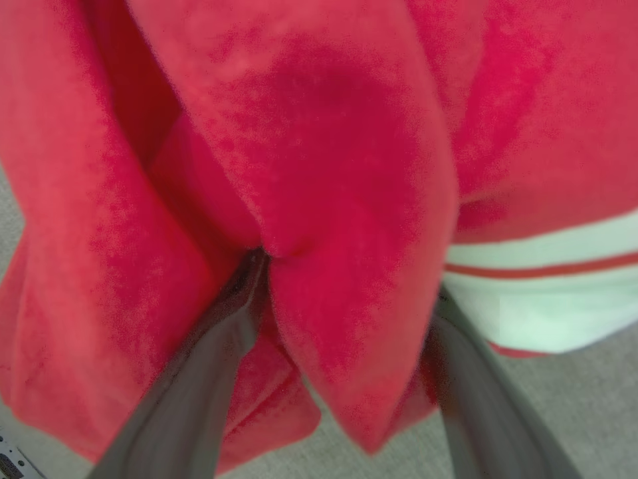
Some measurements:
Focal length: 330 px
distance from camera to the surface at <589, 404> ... 4 in
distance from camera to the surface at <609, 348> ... 4 in
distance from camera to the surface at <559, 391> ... 4 in
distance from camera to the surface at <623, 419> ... 4 in
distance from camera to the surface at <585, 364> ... 4 in
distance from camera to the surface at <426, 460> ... 5 in
